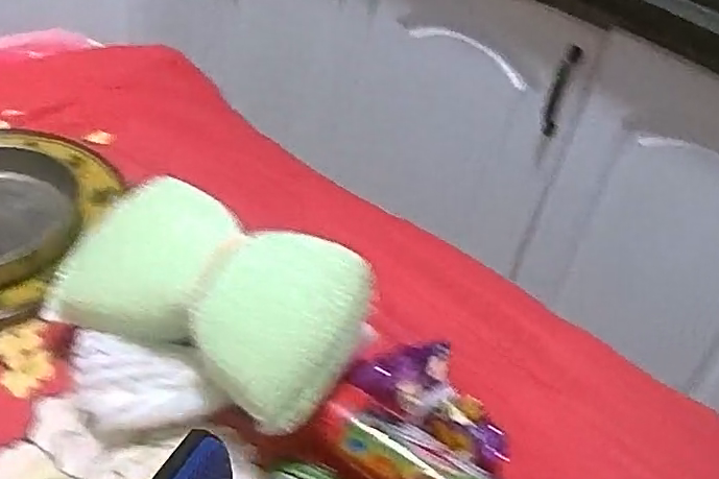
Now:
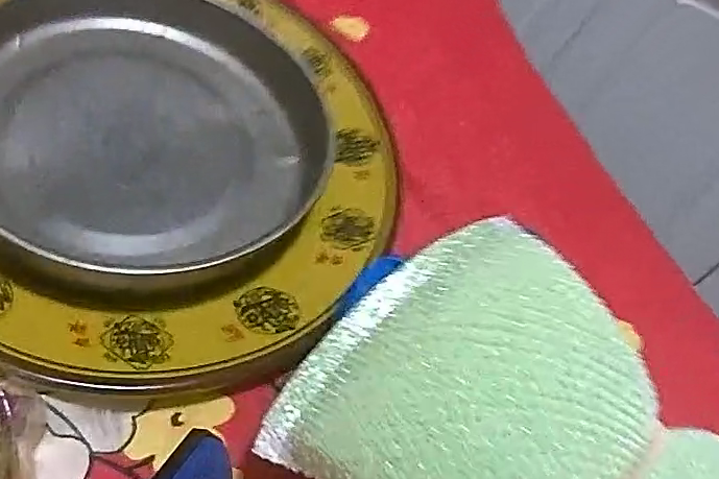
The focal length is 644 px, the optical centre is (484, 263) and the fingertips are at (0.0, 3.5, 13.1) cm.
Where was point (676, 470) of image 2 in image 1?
[252, 252]
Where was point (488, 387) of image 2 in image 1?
[138, 242]
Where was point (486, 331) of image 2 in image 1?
[136, 220]
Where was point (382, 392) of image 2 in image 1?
[90, 262]
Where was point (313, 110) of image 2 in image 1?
[74, 186]
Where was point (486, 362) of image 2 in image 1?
[136, 232]
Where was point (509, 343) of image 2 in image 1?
[147, 221]
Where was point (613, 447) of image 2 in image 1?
[207, 247]
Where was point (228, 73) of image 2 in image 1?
[25, 184]
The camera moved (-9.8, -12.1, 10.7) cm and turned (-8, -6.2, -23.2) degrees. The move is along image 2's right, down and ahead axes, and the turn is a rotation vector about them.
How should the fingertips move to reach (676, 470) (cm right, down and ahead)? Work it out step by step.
Same point in image 1: (252, 252)
Lens distortion: large, but it mostly cancels out here
Without the rotation = (252, 252) rotated by (8, 6.2, 23.2) degrees = (363, 89)
Parallax in y = 89 − 470 = -381 px
Pixels from centre = 89 − 263 = -174 px
Depth = (focal length × move down − pixels from centre × move ahead) / parallax = (644 × (-12.1) − (-174) × 10.7) / (-381) = (-7792.4 − (-1861.8)) / (-381) = -5930.6 / (-381) = 15.6 cm
Right of the camera ≈ 5.0 cm
Down from the camera ≈ 5.4 cm
Offset = (right, down, depth) − fingertips = (5.0, 5.4, 15.6) − (0.0, 3.5, 13.1) = (5.0, 1.9, 2.5) cm
Between the fingers? no
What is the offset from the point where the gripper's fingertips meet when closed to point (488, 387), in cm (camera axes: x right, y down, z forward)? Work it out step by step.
Same point in image 1: (138, 242)
Lens distortion: too large to triangulate
Depth by eye ≈ 14.1 cm
Right of the camera = (x − centre x) × depth / focal length = (488 − 484) × 14.1 / 644 = 0.1 cm
Down from the camera = (y − centre y) × depth / focal length = (387 − 263) × 14.1 / 644 = 2.7 cm
Offset = (right, down, depth) − fingertips = (0.1, 2.7, 14.1) − (0.0, 3.5, 13.1) = (0.1, -0.8, 1.0) cm
Between the fingers? maybe
